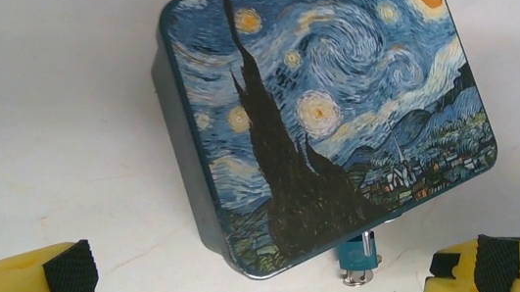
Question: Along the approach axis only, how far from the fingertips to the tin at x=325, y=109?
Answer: 10.6 centimetres

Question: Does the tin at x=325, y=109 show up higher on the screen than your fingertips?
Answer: yes

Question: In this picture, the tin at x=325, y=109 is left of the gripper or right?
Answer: right

